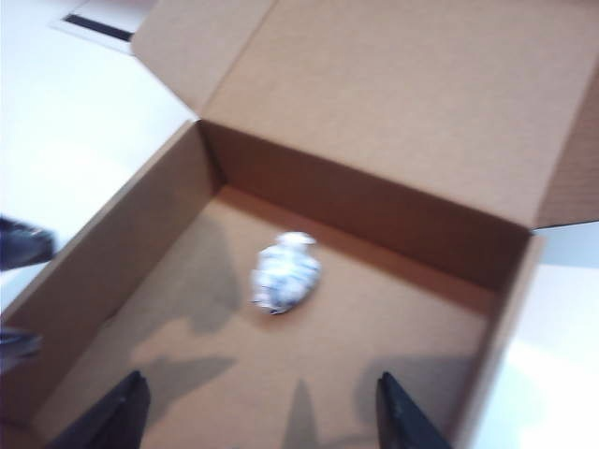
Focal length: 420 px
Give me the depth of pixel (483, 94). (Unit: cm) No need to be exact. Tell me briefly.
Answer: Seen from the camera, pixel (483, 94) lies at a depth of 22cm.
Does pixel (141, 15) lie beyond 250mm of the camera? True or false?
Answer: true
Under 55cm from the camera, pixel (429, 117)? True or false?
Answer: true
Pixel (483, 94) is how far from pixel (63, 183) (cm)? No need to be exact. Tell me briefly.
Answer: The straight-line distance between pixel (63, 183) and pixel (483, 94) is 31cm.
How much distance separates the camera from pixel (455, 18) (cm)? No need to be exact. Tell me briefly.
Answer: Pixel (455, 18) is at a depth of 24cm.
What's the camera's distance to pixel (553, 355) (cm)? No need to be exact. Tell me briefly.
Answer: Looking through the camera, pixel (553, 355) is about 21cm away.
